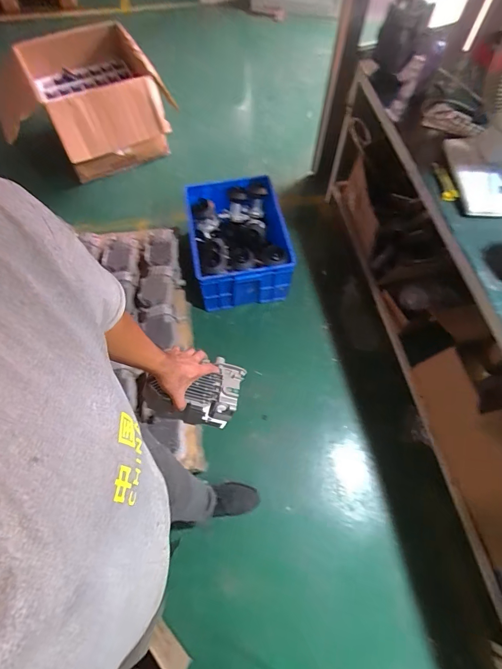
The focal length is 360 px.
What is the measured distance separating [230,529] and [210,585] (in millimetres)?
188

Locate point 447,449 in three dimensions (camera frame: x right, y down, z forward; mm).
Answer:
(729, 426, 1350)

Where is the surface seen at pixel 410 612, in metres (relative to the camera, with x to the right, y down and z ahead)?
(0.529, 0.924, 1.206)

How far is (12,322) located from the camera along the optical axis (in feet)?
0.70

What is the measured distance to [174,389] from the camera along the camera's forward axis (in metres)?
0.73

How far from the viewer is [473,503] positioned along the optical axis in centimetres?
129.1

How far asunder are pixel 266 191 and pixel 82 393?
1.69m

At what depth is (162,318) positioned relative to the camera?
1.46m

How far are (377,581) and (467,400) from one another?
0.69m

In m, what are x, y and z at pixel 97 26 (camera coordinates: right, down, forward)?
(-0.897, -1.807, 2.127)

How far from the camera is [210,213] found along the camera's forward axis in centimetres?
171.8

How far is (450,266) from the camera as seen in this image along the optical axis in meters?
1.39

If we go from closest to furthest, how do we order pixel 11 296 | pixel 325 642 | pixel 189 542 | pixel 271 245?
1. pixel 11 296
2. pixel 325 642
3. pixel 189 542
4. pixel 271 245

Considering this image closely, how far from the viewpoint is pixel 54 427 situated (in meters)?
0.23

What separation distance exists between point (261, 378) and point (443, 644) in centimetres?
112.8

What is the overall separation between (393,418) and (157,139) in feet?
5.91

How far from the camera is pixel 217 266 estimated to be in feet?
4.91

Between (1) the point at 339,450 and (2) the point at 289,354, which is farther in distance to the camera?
(2) the point at 289,354

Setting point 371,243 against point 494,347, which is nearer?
point 494,347

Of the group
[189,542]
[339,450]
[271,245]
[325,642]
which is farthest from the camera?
[271,245]

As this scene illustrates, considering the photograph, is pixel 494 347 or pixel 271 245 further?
pixel 271 245

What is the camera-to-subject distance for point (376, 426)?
1.56m

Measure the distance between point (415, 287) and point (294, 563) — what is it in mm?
1197
